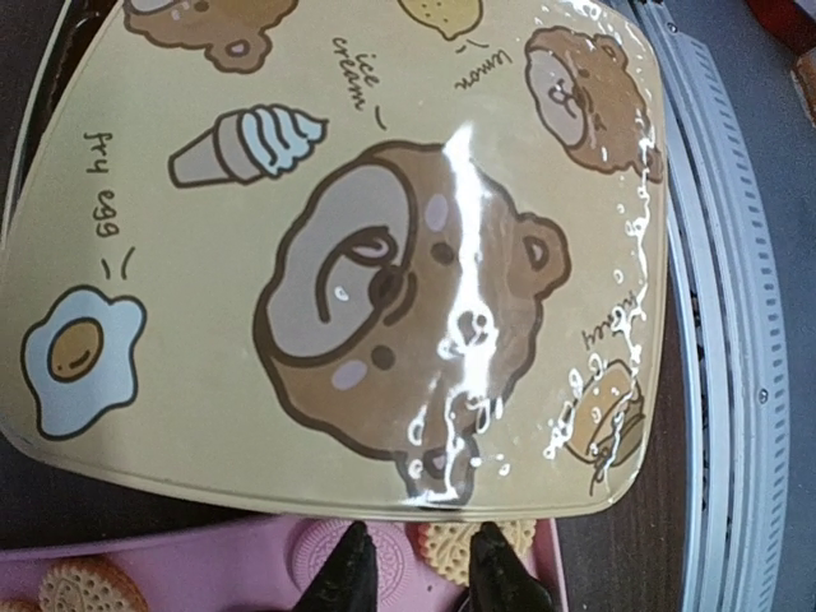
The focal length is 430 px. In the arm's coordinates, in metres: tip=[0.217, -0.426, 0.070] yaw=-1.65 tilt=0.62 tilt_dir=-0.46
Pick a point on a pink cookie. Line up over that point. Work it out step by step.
Pink cookie: pixel (321, 536)
Where the gripper would land: (419, 536)
Error right in the picture ≈ -0.024 m
Error up in the picture ≈ -0.018 m
Picture right, in the arm's axes = (cos(yaw), sin(yaw)) = (cos(-1.65), sin(-1.65)) = (-0.079, -0.997)
Picture up, in the arm's axes = (-sin(yaw), cos(yaw)) = (0.997, -0.079)
Move = error right × picture right + error up × picture up = -0.024 × (-0.079, -0.997) + (-0.018) × (0.997, -0.079) = (-0.016, 0.025) m
Goal = tip + move = (0.217, -0.426) + (-0.016, 0.025) = (0.201, -0.401) m
Distance to move = √((-0.016)² + 0.025²) = 0.030 m
Already lined up (within 0.02 m)? 0.030 ≥ 0.02, so no
